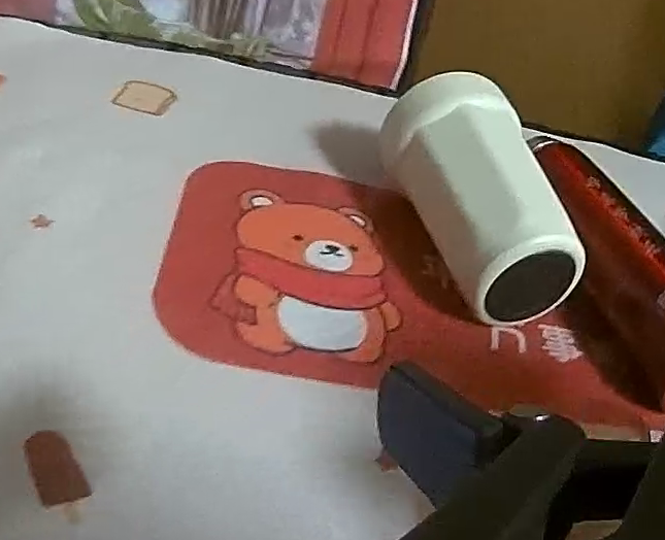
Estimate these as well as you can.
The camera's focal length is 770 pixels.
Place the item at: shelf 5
What is the distance between the camera and the bear located at x=312, y=283, in millimetres? Just the number.
Answer: 423
From this vantage point, how far off is the cream cup located at x=480, y=202, in millimetres? Just the number.
Answer: 411
What's the depth of the spot located at x=632, y=272 in this frame, in millimetres? Just the number.
Answer: 422
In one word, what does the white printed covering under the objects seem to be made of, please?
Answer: Fabric
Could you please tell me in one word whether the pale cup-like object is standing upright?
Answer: No
What's the z-distance of the spot at pixel x=197, y=438 from the camera, in millimetres? Just the number.
Answer: 323
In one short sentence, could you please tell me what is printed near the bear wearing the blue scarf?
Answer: The bear's scarf is actually red, and there is white writing printed near it.
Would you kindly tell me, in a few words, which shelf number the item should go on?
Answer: Shelf 5
